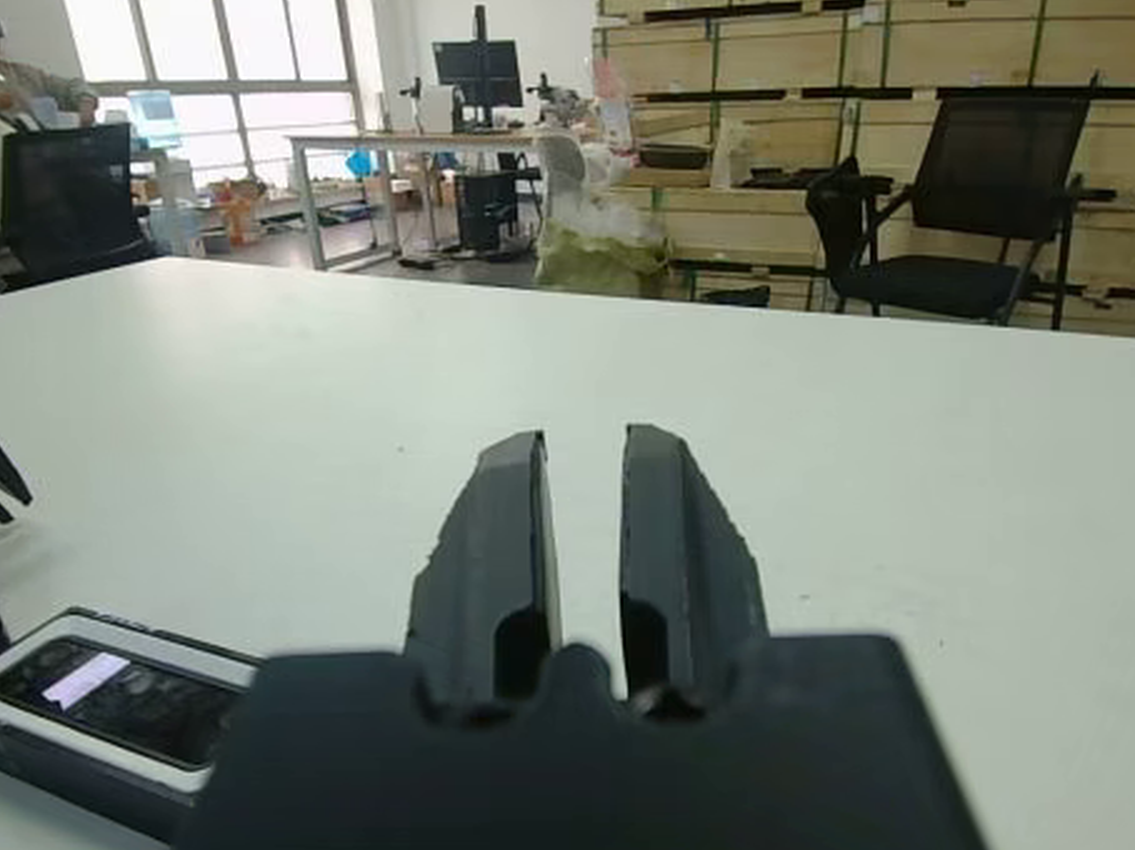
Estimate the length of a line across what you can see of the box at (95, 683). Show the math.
True size ≈ 5.5 cm
Edge pixels: (48, 792), (123, 620)
Apparent size = √((123 - 48)² + (792 - 620)²) = 188 px
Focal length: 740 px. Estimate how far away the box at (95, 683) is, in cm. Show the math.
Distance = focal length · true size / apparent size = 740 · 5.5 / 188 = 21.6 cm
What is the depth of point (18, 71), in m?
3.240
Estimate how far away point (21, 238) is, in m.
2.019
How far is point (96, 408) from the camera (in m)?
0.481
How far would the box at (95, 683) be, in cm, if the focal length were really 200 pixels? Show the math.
Distance = focal length · true size / apparent size = 200 · 5.5 / 188 = 5.9 cm
